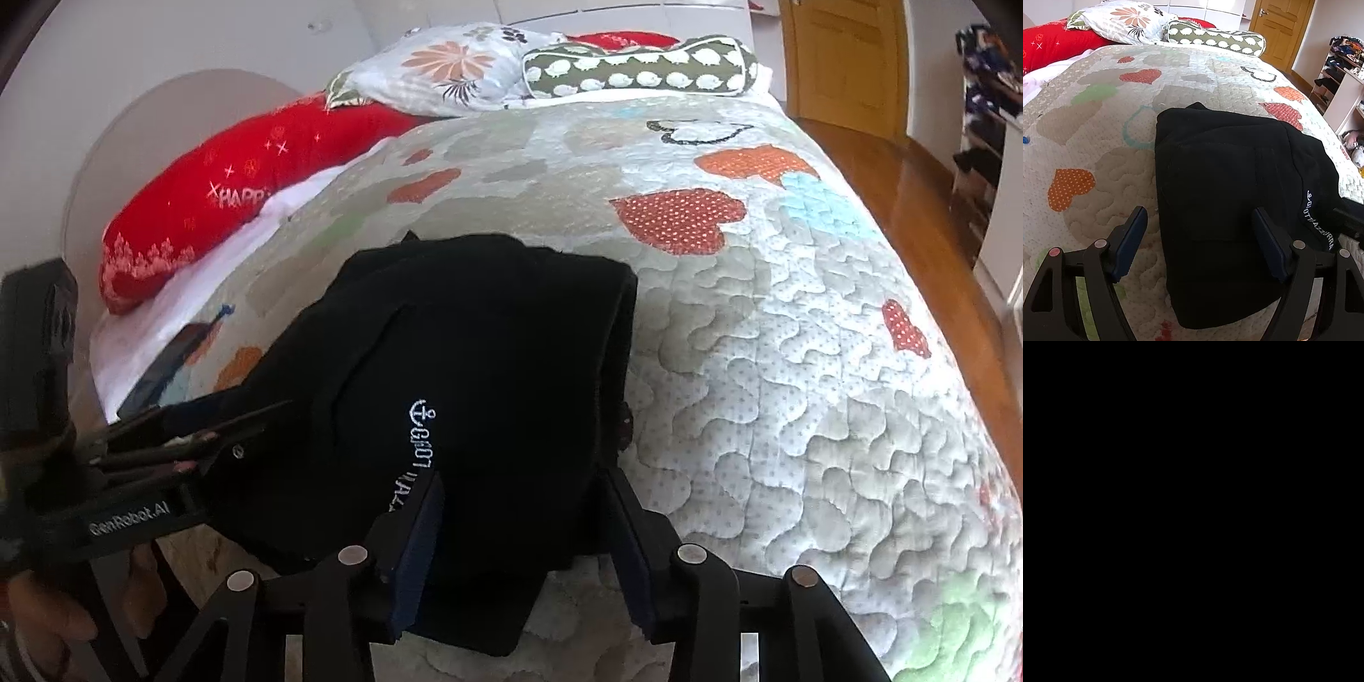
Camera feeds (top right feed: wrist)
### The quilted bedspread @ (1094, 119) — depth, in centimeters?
Around 21.5cm.

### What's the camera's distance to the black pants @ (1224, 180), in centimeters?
Around 12.6cm.

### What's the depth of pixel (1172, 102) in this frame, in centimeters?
Around 25.7cm.

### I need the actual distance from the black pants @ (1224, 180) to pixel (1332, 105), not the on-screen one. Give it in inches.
Around 69.9in.

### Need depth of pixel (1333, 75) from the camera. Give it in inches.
Around 49.4in.

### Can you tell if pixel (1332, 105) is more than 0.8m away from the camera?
Yes.

